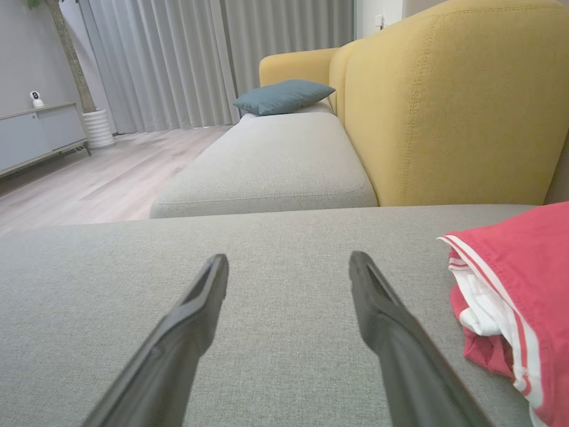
* **extra depth of the point at <221, 48> over the point at <96, 167>:** 0.99 m
* **extra depth of the point at <164, 121> over the point at <401, 129>:** 3.31 m
* **distance from the point at <367, 408> to the point at <208, 59>:** 3.96 m
* **the point at <401, 129>–the point at <164, 121> distance:** 3.87 m
